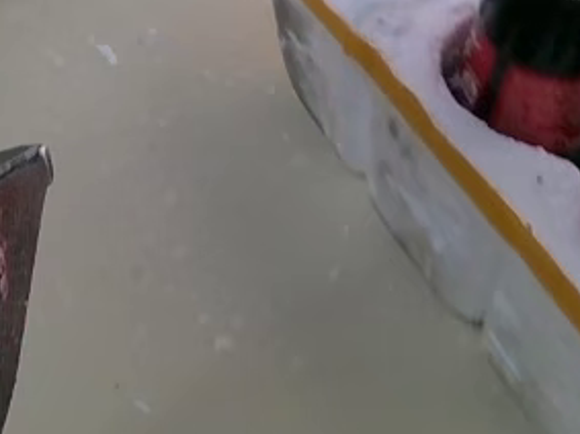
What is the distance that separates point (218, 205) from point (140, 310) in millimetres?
59

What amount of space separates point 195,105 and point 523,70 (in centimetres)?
19.1

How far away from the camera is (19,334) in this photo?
87 mm

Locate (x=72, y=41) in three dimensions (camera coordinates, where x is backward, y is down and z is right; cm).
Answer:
(-42.4, -9.5, -11.8)

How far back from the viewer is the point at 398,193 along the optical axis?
317mm

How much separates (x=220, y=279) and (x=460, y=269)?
10.1 cm

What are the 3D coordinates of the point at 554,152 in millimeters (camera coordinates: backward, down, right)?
(-264, -21, 83)

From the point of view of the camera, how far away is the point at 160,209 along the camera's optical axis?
0.361 m

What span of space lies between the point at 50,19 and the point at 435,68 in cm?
25.4

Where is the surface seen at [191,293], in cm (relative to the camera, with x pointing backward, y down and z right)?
(-33.9, 3.1, -4.1)

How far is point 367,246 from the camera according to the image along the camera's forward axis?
34.9cm

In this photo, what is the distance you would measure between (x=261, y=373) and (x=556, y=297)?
126 millimetres

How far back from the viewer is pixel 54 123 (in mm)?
391

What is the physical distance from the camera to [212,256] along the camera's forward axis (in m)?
0.348

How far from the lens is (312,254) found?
34.8 centimetres

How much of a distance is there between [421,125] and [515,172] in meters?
0.035

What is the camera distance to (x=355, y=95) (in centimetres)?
30.7

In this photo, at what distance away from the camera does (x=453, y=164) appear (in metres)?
0.255
